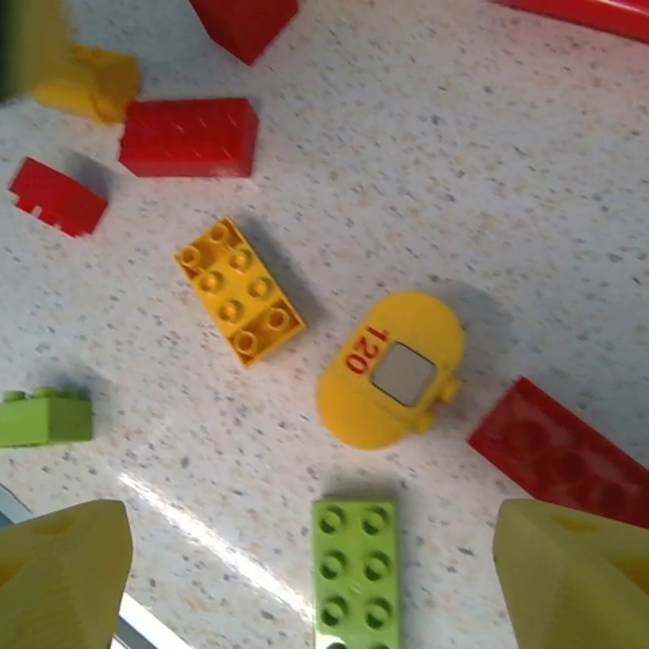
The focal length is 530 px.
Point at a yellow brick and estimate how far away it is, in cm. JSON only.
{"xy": [238, 290], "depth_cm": 22.7}
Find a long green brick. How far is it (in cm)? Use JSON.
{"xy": [356, 575], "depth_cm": 19.4}
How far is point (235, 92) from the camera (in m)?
0.27
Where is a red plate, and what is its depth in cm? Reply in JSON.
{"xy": [572, 453], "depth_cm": 18.3}
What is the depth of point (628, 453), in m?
0.20
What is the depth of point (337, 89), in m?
0.25
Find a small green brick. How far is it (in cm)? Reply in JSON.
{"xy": [38, 417], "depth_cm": 22.5}
